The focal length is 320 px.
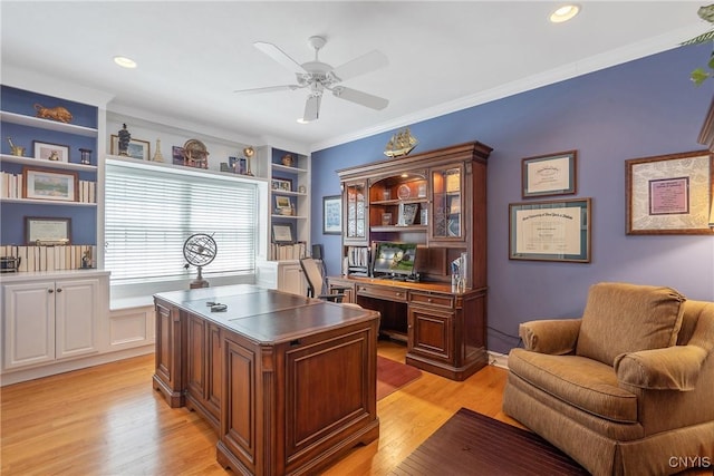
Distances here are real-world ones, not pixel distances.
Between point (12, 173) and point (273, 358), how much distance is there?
11.2ft

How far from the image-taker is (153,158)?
12.9ft

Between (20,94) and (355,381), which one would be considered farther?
(20,94)

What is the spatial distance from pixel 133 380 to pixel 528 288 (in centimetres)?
371

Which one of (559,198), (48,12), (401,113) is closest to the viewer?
(48,12)

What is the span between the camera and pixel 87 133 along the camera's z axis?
11.1 feet

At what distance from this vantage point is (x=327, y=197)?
16.5 feet

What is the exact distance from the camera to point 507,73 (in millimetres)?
2900

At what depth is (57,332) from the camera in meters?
2.98

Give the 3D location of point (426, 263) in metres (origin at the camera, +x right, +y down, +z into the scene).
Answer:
(0.82, 0.30, 3.82)

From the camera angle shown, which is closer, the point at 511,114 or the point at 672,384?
the point at 672,384

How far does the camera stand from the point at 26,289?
111 inches

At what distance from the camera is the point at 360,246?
4.22 m

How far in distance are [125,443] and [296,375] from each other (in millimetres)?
1323

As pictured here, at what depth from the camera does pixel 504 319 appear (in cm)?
318

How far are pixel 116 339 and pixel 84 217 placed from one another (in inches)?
52.1

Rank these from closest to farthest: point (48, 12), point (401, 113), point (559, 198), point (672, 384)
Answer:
point (672, 384), point (48, 12), point (559, 198), point (401, 113)

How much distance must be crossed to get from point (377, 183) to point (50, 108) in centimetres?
346

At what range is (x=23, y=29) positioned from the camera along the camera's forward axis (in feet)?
7.60

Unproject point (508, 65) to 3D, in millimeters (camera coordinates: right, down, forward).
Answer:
(1289, -1475, 2770)

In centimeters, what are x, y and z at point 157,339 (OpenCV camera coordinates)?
(-168, 85, 273)

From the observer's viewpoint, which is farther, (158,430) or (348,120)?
(348,120)

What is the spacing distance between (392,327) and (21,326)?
3.63m
